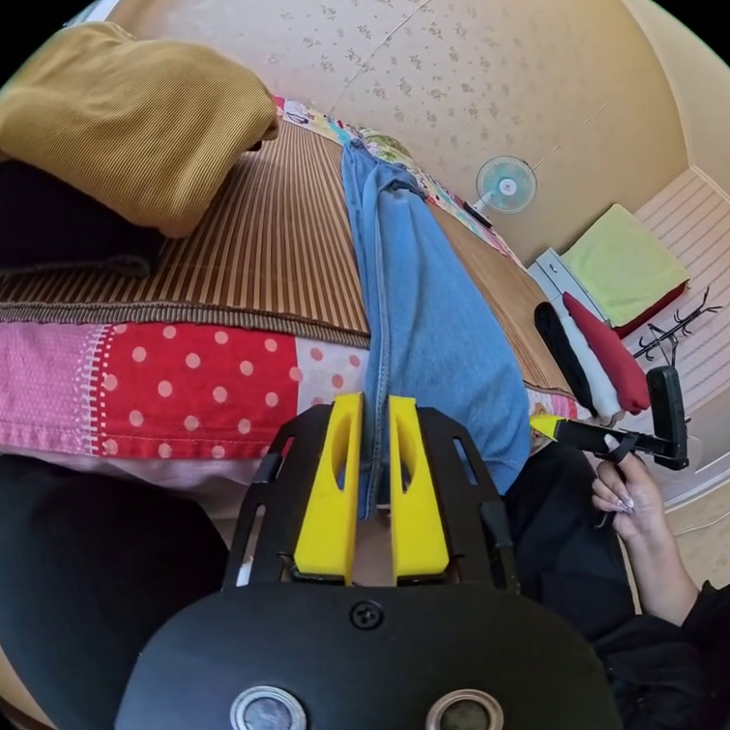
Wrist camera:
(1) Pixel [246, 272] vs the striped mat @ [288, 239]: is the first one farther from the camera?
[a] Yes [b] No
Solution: b
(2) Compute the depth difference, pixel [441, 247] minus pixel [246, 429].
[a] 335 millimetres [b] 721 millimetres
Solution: a
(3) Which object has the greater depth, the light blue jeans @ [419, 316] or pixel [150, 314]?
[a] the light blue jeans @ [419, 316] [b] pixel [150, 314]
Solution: a
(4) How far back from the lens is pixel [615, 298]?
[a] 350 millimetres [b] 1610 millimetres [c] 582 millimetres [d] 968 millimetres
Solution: b
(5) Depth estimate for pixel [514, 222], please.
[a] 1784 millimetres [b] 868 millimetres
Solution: a
